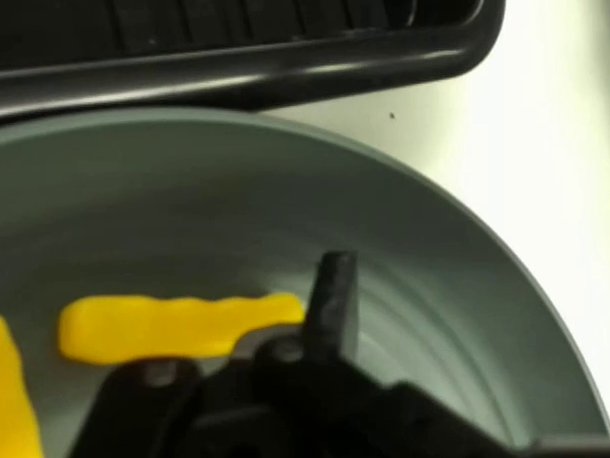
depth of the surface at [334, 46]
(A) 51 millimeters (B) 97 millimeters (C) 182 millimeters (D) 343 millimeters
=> (C)
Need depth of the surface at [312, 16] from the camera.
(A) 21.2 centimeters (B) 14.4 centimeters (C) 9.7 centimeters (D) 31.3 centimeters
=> (A)
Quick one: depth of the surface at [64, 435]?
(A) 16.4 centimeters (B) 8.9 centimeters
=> (A)
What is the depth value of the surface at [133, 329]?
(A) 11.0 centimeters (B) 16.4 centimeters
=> (B)
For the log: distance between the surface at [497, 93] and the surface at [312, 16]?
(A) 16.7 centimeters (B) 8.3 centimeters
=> (B)
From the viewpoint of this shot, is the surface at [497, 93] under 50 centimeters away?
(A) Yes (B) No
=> (A)
